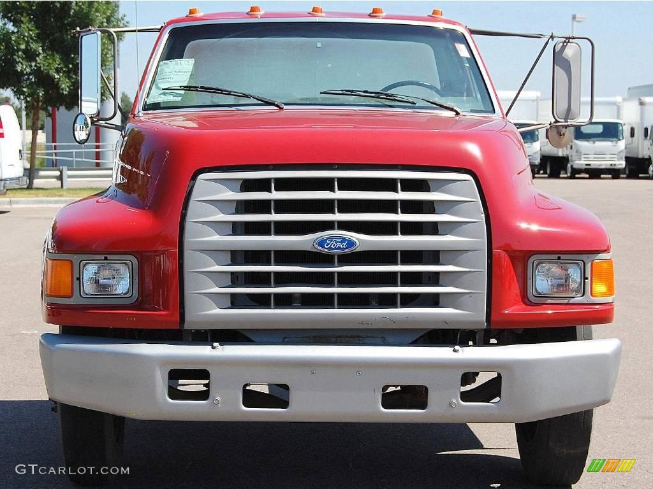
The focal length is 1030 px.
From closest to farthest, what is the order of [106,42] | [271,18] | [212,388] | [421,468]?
[212,388] → [421,468] → [271,18] → [106,42]

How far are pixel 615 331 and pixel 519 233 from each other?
4.80 metres

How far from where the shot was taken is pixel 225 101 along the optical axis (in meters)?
5.14

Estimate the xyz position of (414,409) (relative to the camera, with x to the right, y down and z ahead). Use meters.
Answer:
(0.33, 0.62, 3.88)

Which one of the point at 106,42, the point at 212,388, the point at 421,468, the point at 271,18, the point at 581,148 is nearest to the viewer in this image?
the point at 212,388

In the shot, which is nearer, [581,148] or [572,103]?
[572,103]

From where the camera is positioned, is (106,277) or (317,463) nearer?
(106,277)

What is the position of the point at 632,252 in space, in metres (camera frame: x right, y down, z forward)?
(4.19, 0.11, 14.05)

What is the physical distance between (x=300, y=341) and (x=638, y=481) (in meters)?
1.81

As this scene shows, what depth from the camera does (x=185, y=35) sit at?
568cm

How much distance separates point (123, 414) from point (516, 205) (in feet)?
5.66

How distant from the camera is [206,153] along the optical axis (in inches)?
159

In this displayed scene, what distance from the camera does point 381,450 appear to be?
5.16 metres

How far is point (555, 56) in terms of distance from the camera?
5465mm

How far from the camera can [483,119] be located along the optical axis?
5.02 meters

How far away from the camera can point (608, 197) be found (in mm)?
25828

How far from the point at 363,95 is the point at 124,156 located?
1.25 meters

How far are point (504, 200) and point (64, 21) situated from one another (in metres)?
25.2

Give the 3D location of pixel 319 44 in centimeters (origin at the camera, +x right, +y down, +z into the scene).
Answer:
(-4, -110, 564)

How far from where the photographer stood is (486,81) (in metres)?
5.52

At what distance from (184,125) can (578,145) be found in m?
33.6

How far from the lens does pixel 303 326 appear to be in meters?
3.94

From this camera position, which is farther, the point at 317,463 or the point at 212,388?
the point at 317,463
